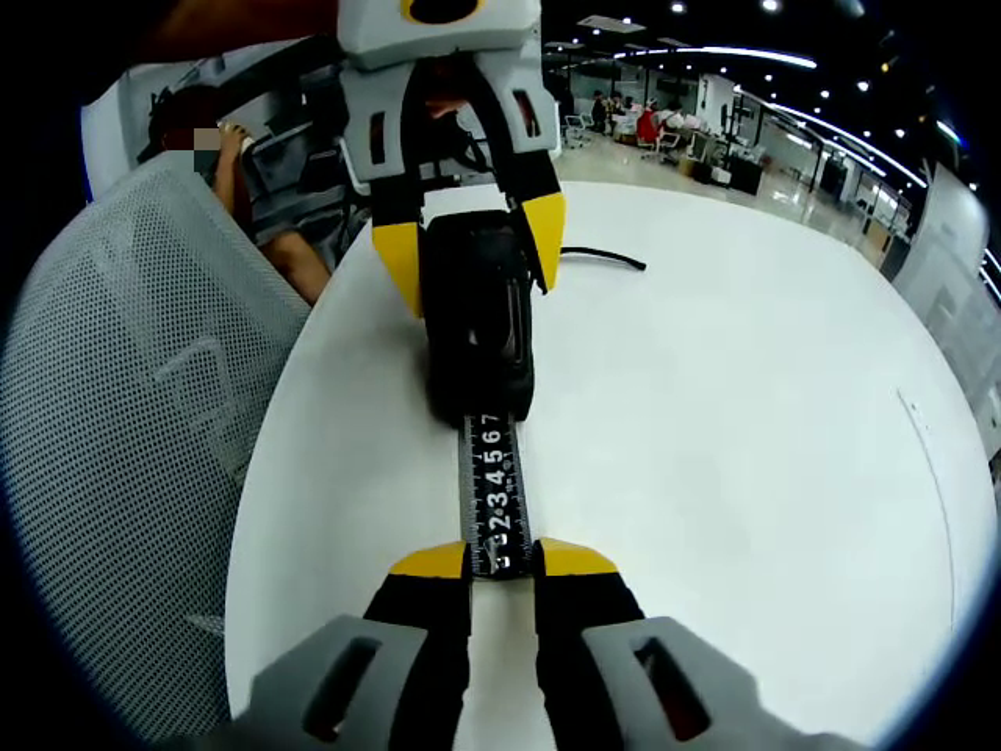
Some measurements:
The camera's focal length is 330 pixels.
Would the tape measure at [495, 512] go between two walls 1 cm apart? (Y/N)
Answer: N
